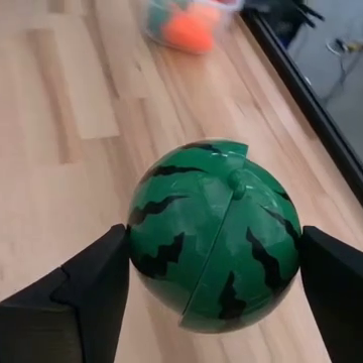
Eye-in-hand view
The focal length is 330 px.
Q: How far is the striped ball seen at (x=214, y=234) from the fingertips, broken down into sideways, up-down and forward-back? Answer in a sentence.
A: Head 0.4 centimeters left, 1.2 centimeters up and 1.7 centimeters back.
